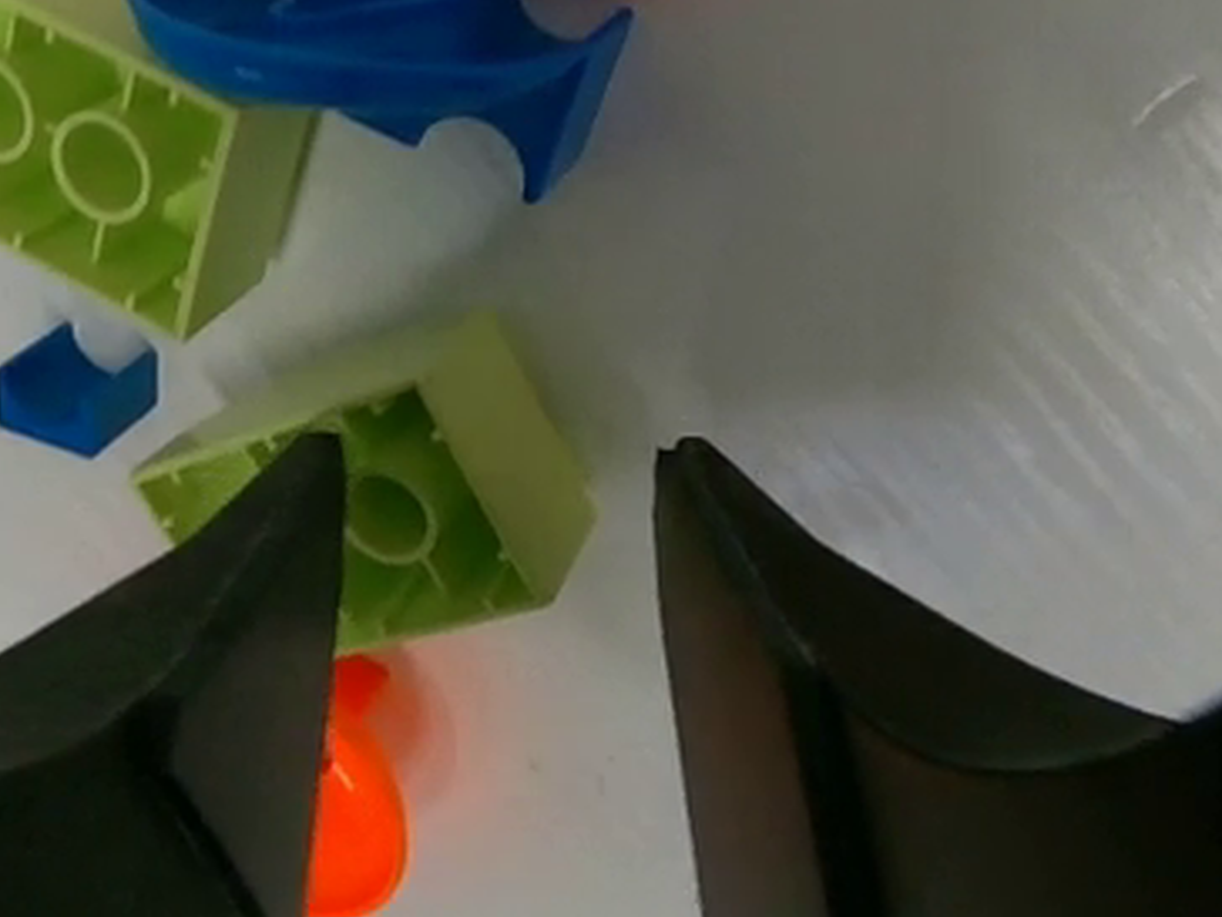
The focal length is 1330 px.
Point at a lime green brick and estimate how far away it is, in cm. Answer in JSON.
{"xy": [471, 508], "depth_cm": 14.7}
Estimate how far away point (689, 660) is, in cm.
11.8
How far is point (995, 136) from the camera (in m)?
0.133
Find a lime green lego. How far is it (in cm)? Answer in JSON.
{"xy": [21, 109], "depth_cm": 15.2}
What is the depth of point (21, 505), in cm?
20.6
